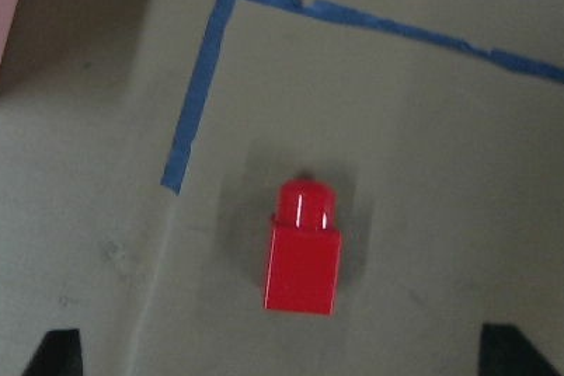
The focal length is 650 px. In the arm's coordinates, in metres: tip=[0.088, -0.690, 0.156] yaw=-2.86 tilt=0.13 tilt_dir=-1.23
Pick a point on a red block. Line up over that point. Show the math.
Red block: pixel (305, 240)
Spot straight below the gripper: (257, 239)
Offset right in the image ≈ 0.020 m
Offset up in the image ≈ 0.005 m
Image right, in the arm's axes = (cos(yaw), sin(yaw)) = (cos(-2.86), sin(-2.86)) = (-0.961, -0.278)
Image up, in the arm's axes = (-sin(yaw), cos(yaw)) = (0.278, -0.961)
Move = offset right × image right + offset up × image up = 0.020 × (-0.961, -0.278) + 0.005 × (0.278, -0.961) = (-0.018, -0.010) m
New position = tip + move = (0.088, -0.690) + (-0.018, -0.010) = (0.070, -0.700) m
Distance to move = √((-0.018)² + (-0.010)²) = 0.021 m
Lined up already (within 0.02 m)? 0.021 ≥ 0.02, so no
